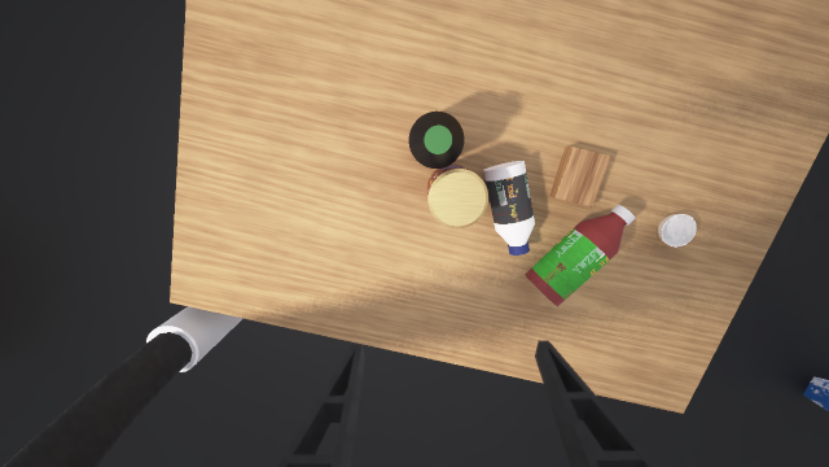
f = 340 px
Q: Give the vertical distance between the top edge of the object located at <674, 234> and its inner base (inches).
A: 0.7 inches
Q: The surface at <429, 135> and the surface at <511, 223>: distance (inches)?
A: 7.4 inches
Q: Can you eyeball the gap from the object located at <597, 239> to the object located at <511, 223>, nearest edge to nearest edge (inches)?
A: 1.0 inches
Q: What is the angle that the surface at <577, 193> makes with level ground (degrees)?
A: 0°
